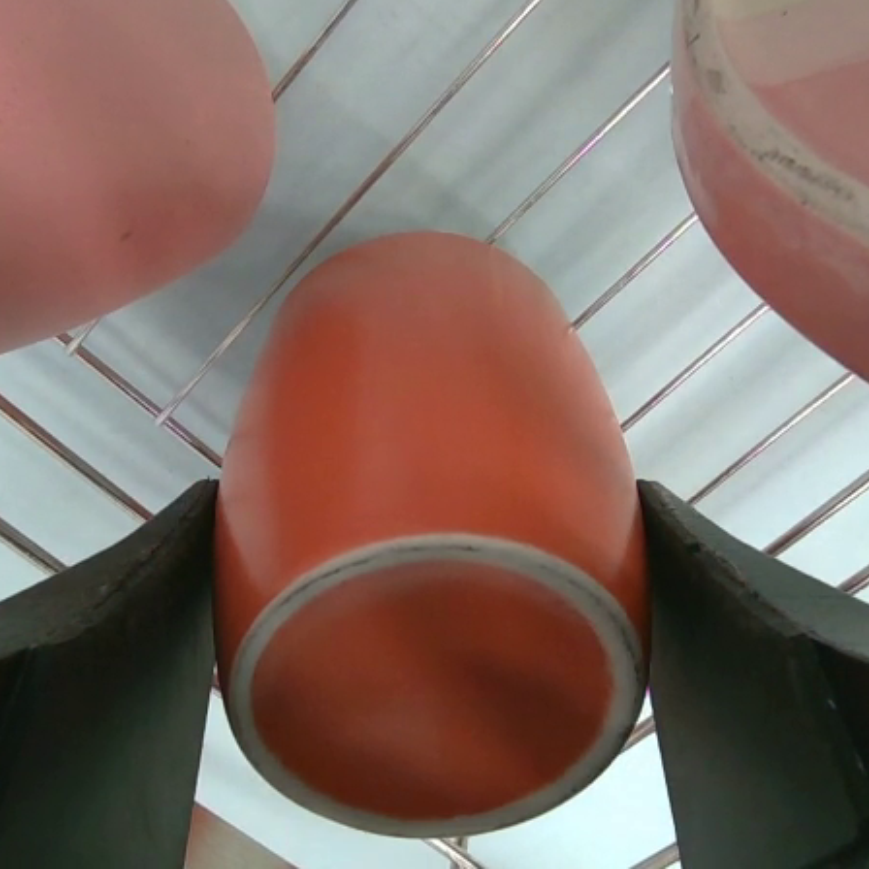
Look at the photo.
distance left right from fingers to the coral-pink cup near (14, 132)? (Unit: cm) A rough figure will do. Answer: 5 left
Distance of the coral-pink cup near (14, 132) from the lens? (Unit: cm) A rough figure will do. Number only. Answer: 9
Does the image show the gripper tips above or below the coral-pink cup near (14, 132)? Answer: below
